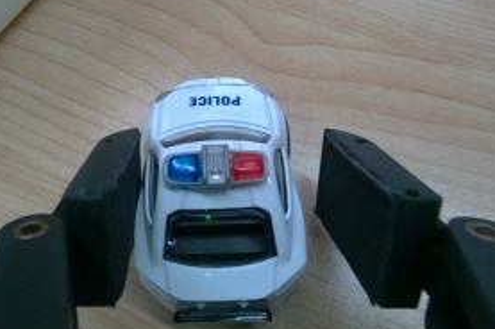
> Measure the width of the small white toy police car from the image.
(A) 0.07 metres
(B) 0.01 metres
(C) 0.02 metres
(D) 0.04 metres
D
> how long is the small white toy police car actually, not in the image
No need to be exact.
0.05 metres.
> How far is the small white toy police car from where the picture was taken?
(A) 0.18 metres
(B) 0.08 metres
B
